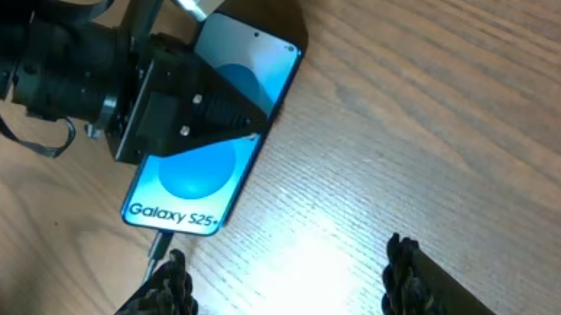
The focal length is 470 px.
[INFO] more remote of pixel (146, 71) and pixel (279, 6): Pixel (279, 6)
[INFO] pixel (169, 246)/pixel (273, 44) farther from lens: Pixel (169, 246)
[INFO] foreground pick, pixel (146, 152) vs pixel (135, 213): Pixel (146, 152)
